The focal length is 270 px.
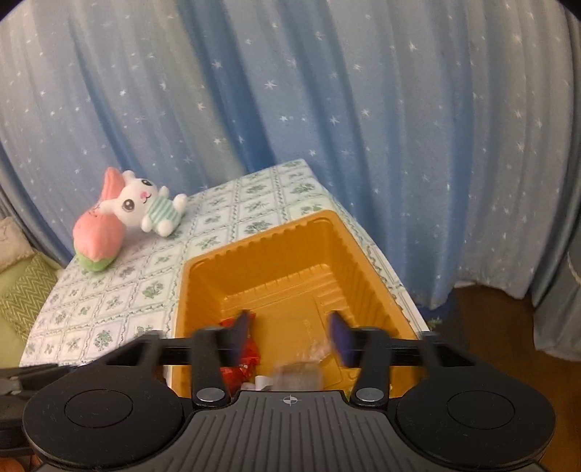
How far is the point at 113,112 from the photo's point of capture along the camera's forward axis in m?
0.63

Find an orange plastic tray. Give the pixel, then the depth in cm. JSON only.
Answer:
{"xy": [338, 254], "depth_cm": 32.0}

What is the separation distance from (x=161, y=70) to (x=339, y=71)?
498 mm

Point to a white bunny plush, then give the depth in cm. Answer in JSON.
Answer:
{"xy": [145, 209], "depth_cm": 51.9}

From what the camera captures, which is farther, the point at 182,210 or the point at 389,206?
the point at 389,206

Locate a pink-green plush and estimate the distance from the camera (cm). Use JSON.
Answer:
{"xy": [96, 243], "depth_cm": 46.5}

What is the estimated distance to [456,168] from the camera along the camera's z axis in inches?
25.59

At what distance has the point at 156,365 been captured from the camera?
0.07m

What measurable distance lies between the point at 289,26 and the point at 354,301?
0.63m

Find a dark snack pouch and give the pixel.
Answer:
[300, 376]

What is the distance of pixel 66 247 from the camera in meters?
1.11

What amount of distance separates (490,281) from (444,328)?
317mm

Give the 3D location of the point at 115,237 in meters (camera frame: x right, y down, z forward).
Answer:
(-0.392, -0.031, 0.524)

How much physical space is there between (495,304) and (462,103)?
34.26 inches

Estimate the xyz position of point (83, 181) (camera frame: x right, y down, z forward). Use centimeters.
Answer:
(-79.9, -27.2, 81.0)

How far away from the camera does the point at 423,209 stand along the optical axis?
0.75m

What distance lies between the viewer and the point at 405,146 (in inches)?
26.09

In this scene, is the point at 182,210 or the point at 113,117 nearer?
the point at 182,210

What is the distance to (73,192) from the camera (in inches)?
33.81

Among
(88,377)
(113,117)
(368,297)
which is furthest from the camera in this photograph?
(113,117)

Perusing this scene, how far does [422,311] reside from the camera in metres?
1.04
